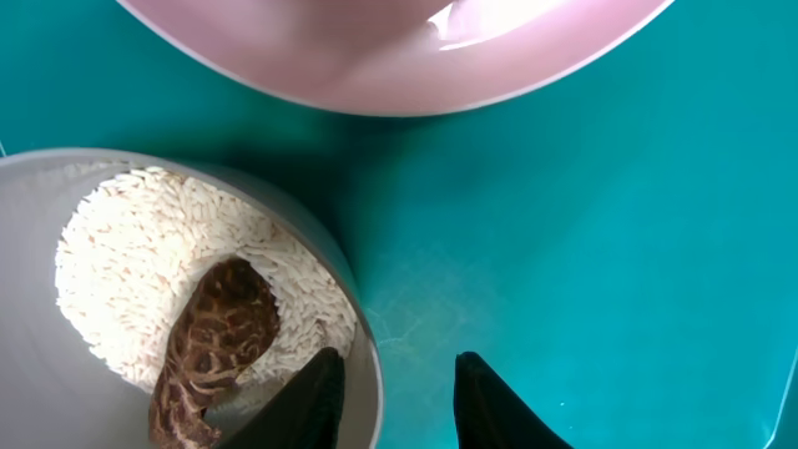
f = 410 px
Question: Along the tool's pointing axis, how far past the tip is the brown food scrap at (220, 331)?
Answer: 18 millimeters.

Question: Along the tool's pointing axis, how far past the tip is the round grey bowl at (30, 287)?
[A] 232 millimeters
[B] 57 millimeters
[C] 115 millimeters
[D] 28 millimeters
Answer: [D]

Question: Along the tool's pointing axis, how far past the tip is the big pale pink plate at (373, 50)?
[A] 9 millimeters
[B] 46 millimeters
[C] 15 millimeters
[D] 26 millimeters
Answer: [B]

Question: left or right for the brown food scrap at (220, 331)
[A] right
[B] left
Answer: [B]

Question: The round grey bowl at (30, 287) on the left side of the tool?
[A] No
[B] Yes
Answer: [B]

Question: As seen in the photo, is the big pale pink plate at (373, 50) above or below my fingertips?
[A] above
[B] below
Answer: [A]

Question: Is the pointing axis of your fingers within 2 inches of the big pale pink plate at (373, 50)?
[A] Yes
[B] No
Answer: [B]

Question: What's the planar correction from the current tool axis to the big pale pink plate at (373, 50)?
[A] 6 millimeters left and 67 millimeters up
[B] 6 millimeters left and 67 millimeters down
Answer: [A]

